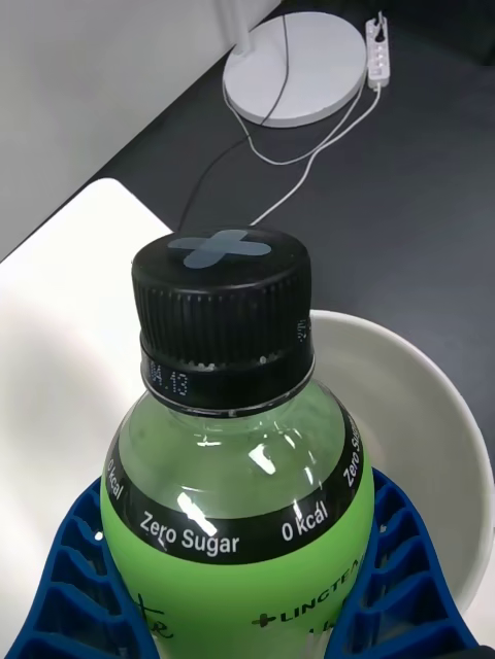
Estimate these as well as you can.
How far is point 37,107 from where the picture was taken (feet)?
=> 4.4
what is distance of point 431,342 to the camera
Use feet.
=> 3.8
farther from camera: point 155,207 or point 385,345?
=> point 155,207
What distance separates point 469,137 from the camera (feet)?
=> 4.5
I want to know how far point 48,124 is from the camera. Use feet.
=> 4.6
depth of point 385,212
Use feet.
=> 4.4
